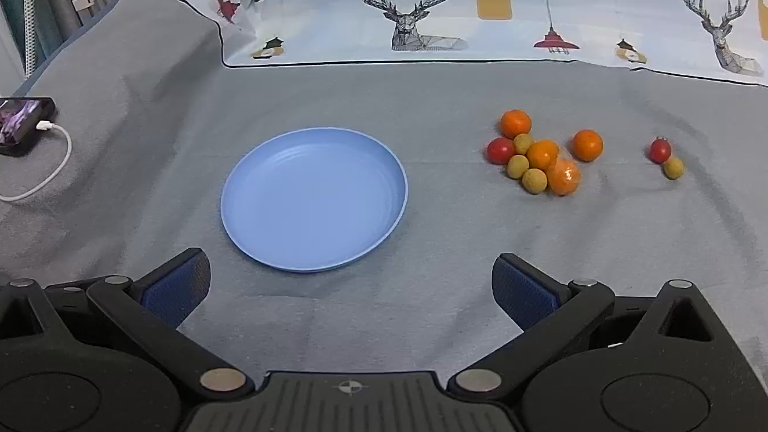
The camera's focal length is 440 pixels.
In this shot, the vertical image direction of the blue plate @ <312, 200> with respect to the black phone is down.
In the photo, the blue plate @ <312, 200> appears, relative to the black phone, more to the right.
